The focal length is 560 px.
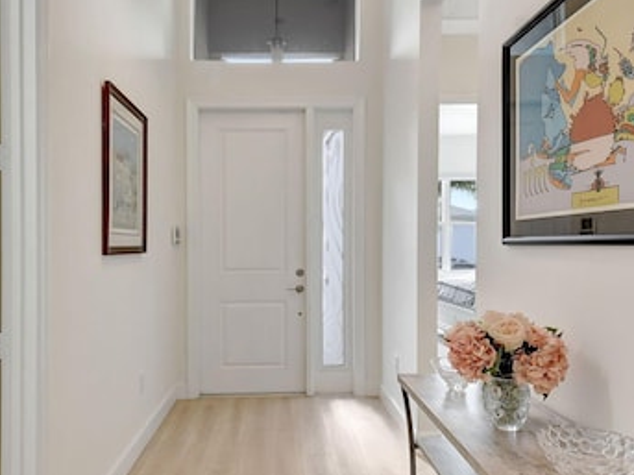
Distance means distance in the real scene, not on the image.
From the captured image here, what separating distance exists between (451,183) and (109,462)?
24.1 feet

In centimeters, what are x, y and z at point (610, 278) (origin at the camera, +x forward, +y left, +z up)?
(136, -69, -10)

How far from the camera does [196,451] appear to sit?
3141mm

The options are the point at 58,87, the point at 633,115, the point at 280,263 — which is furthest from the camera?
the point at 280,263

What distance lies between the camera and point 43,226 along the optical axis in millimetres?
1831

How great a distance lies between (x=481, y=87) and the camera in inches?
87.6

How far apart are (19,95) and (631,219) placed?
1788 mm

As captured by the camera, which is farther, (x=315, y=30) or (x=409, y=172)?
(x=315, y=30)

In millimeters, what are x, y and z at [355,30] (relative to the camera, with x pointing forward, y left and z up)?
(4472, -296, 1607)

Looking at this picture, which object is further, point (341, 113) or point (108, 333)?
point (341, 113)

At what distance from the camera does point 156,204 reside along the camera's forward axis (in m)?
3.58

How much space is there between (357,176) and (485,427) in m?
3.05

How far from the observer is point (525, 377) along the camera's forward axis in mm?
1404

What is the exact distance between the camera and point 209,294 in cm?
435

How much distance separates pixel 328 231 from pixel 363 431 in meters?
1.59

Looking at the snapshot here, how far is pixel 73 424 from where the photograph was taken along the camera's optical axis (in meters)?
2.09

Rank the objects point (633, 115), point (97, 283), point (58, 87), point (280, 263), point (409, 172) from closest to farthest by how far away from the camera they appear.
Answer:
point (633, 115) → point (58, 87) → point (97, 283) → point (409, 172) → point (280, 263)

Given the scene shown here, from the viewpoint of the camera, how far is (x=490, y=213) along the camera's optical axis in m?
2.13

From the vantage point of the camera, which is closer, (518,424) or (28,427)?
(518,424)

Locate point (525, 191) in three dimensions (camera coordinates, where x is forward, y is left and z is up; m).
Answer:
(1.78, -0.65, 0.14)

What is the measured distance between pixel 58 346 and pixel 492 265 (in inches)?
63.3

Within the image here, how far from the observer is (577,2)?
1.49 metres

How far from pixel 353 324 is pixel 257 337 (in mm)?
760
